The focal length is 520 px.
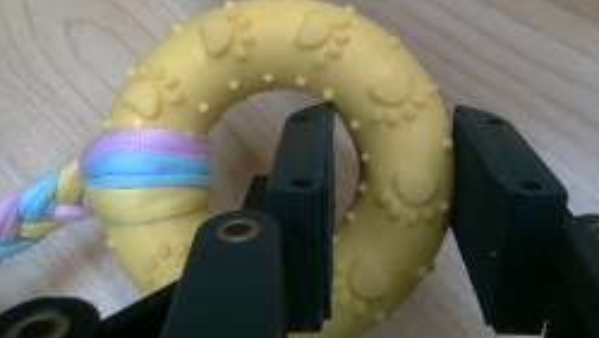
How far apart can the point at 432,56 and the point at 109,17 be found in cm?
9.1

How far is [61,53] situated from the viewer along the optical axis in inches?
5.83

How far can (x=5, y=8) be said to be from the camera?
15.3cm

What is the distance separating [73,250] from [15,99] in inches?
1.78

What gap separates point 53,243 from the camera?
135mm

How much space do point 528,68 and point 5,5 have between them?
148 millimetres

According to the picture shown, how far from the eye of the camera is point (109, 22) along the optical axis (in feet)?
0.491

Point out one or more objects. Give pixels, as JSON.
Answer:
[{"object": "yellow ring toy", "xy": [324, 85]}]

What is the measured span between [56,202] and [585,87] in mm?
129

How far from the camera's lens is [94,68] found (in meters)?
0.146

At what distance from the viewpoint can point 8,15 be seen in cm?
15.3

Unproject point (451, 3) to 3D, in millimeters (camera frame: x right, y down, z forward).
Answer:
(43, -47, 142)

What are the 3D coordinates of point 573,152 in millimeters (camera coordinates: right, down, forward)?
(71, -4, 128)

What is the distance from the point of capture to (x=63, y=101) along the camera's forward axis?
144 mm

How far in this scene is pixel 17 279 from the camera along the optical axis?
0.134 meters
